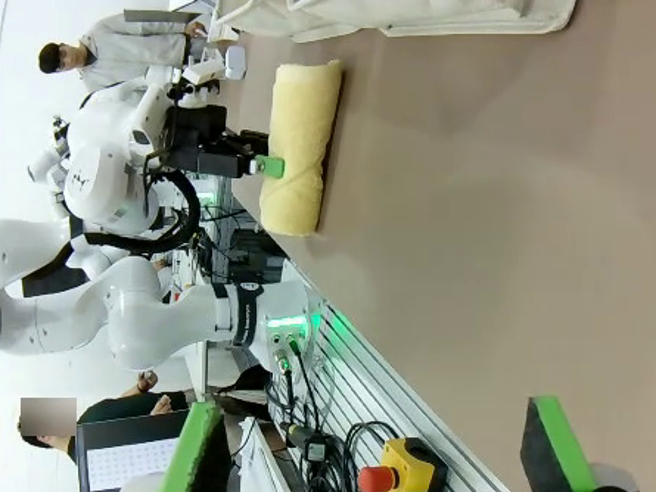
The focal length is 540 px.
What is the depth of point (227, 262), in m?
2.076
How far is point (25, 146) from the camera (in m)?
3.220
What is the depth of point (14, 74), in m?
2.976
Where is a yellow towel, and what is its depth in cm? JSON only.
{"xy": [304, 90], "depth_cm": 61.0}
